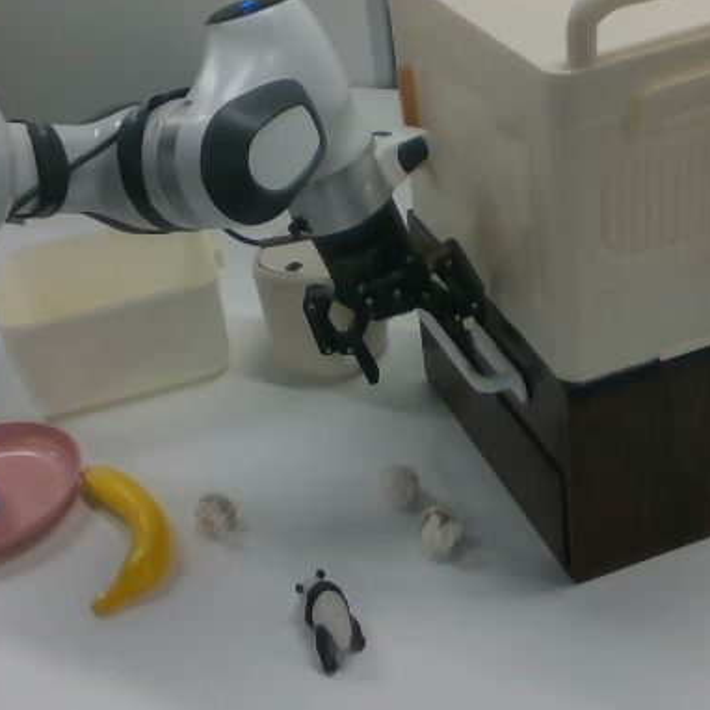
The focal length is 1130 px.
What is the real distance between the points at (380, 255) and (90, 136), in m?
0.239
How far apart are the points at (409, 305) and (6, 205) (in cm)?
39.1
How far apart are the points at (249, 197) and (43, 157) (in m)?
0.146
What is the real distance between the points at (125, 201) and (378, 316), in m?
0.243
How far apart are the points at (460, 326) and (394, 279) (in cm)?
7.1
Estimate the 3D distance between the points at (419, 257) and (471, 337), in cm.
8.5
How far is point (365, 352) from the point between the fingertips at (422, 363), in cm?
5.2
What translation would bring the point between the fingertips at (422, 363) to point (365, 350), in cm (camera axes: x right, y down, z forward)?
-5.1, -1.1, 0.1
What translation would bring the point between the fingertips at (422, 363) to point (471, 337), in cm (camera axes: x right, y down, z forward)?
4.0, -2.3, -2.9
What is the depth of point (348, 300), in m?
0.949
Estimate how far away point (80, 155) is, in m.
0.807
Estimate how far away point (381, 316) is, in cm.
95.6
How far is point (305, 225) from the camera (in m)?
0.882
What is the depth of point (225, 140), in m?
0.756
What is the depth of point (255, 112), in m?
0.767
